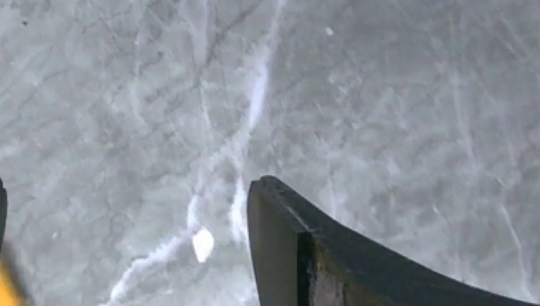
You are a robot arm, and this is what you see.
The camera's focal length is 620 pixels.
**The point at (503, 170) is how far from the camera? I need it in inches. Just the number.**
7.6

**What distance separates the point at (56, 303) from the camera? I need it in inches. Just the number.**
8.9

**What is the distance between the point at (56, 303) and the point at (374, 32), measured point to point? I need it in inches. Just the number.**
5.8

